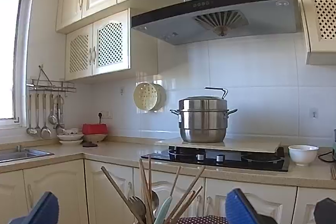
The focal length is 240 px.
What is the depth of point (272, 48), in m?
1.241
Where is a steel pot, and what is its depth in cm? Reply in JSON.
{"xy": [203, 118], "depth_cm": 121.0}
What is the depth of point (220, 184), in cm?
95.4
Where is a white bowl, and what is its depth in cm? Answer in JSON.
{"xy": [303, 154], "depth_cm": 87.4}
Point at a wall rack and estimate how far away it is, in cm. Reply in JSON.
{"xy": [51, 88], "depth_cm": 187.3}
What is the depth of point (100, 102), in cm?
216.7
